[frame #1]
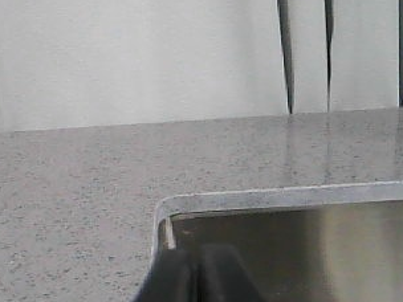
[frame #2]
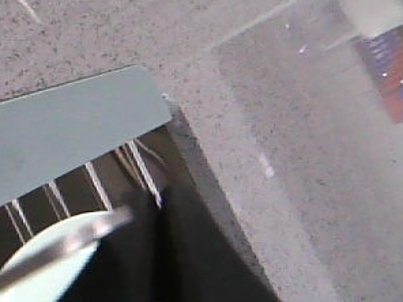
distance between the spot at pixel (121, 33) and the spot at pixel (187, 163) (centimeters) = 8.6
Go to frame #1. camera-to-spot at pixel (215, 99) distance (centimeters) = 62.2
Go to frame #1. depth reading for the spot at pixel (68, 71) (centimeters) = 60.5
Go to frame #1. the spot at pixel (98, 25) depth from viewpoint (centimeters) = 59.4
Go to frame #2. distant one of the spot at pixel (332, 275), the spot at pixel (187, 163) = spot at pixel (332, 275)
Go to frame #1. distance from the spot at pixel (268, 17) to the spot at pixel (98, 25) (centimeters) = 15.5
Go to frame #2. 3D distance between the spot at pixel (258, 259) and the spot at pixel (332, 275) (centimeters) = 10.6
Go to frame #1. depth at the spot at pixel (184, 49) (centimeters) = 60.5
